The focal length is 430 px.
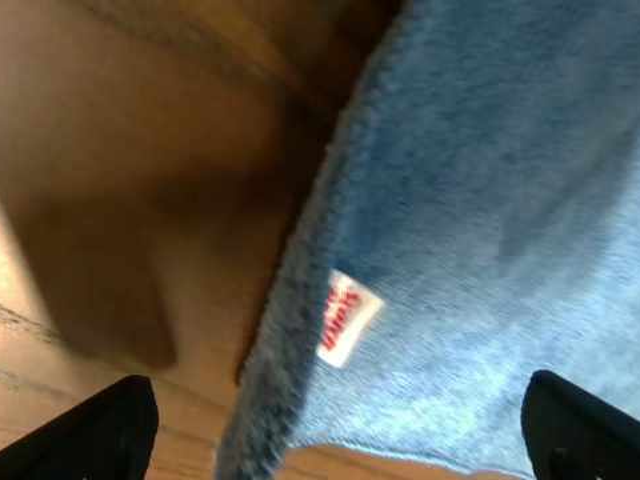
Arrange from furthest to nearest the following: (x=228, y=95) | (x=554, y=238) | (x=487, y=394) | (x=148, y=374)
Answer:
(x=487, y=394) → (x=554, y=238) → (x=148, y=374) → (x=228, y=95)

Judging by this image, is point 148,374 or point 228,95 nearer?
point 228,95

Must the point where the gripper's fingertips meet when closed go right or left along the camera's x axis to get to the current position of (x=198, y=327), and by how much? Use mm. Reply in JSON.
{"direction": "left", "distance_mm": 30}

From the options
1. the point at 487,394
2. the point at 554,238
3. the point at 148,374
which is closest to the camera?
the point at 148,374

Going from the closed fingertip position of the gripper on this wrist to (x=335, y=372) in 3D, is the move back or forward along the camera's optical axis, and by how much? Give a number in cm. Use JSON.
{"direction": "forward", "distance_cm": 2.3}

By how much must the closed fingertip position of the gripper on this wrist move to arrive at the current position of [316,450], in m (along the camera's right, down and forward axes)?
(-0.003, 0.033, 0.043)

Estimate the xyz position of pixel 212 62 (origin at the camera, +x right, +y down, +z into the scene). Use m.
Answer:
(-0.019, -0.031, 0.076)

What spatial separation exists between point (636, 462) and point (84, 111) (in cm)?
10.1

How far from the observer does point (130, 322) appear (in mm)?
95

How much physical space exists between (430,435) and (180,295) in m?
0.104

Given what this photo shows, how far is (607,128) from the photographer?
110 millimetres

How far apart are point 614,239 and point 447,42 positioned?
92 mm

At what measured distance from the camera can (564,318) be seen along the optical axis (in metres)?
0.144

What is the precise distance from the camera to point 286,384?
74mm

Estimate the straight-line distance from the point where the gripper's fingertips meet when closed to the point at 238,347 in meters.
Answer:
0.026

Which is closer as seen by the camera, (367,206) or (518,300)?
(367,206)

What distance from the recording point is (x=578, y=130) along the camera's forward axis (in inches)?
4.20

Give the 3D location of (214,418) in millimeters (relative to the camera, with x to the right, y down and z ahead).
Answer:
(-28, 48, 116)

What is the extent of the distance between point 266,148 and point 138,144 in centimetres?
2.3

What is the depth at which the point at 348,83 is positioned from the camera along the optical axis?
0.085 meters

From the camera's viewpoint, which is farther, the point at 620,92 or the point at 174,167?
the point at 620,92

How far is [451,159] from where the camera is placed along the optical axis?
0.098 m

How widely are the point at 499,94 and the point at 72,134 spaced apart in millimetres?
85

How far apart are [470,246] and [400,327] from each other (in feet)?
0.094

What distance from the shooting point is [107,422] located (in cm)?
7.7

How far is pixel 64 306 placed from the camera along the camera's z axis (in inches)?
3.48

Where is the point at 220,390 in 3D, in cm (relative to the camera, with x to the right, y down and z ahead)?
(-2.6, 3.9, 11.3)
